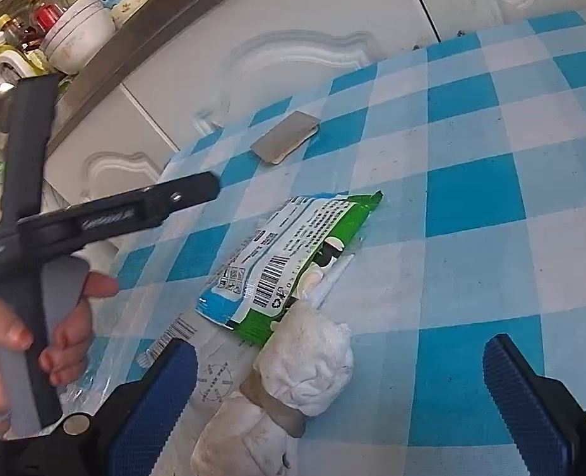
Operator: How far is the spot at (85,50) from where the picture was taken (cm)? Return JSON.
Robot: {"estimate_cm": 49.9}
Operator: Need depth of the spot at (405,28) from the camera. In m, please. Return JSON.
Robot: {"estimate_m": 0.359}
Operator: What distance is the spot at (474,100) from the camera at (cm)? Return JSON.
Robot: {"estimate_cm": 25.6}
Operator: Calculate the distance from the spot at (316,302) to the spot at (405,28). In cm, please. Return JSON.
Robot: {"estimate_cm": 31.7}
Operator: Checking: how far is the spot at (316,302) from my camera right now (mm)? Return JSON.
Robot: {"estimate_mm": 207}
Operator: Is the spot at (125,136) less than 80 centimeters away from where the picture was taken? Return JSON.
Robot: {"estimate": true}
